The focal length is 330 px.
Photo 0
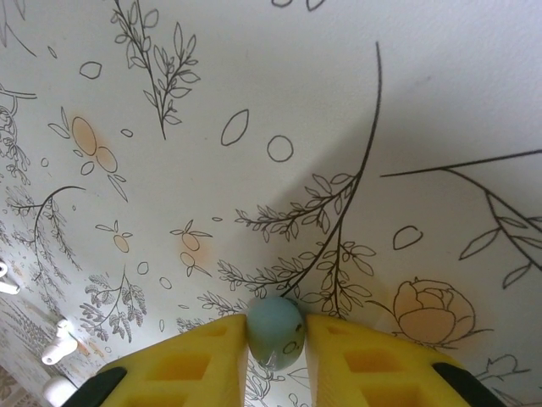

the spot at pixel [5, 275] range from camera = 24.3 cm.
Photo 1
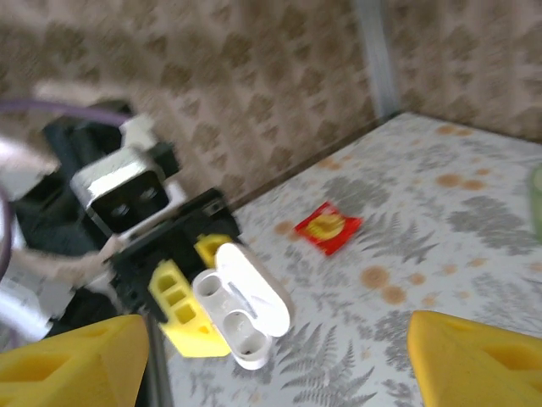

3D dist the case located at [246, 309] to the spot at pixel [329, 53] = 74.2 cm.
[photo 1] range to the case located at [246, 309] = 17.9 cm.
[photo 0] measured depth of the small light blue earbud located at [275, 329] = 8.5 cm.
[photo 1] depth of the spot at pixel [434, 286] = 42.7 cm.
